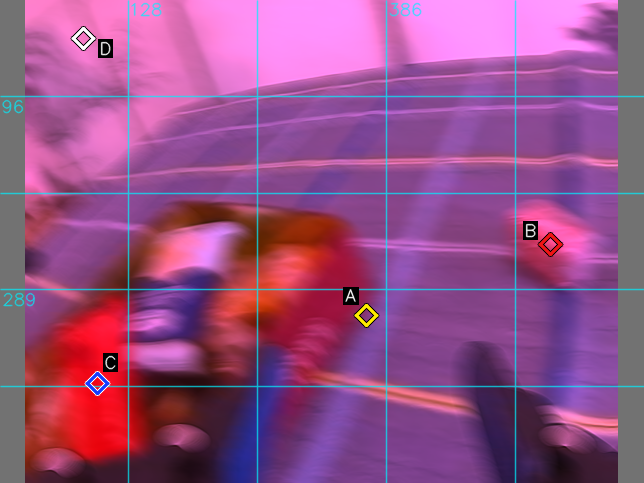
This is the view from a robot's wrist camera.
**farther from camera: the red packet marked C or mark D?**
mark D

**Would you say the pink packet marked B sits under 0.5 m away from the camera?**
yes

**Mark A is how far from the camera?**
0.256 m

